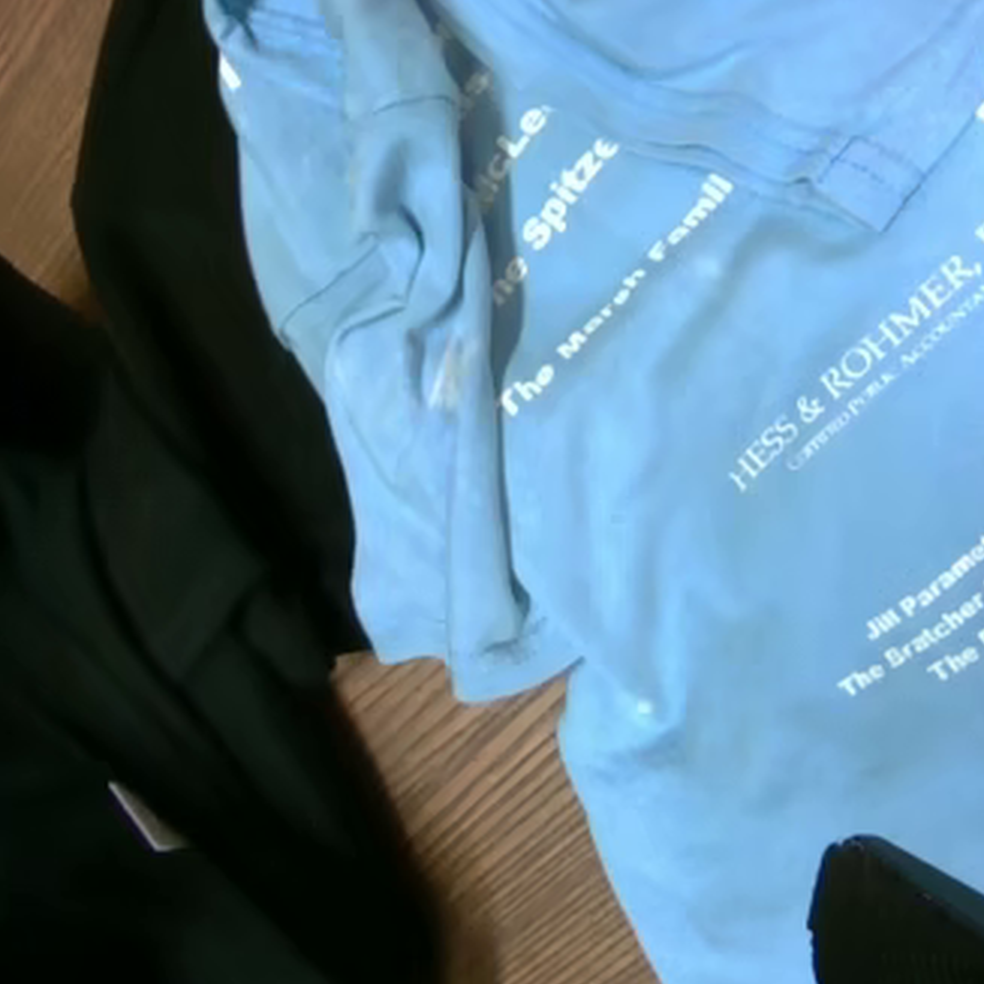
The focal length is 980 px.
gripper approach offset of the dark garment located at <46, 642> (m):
0.22
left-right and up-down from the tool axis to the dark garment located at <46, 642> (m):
0.12 to the left and 0.11 down
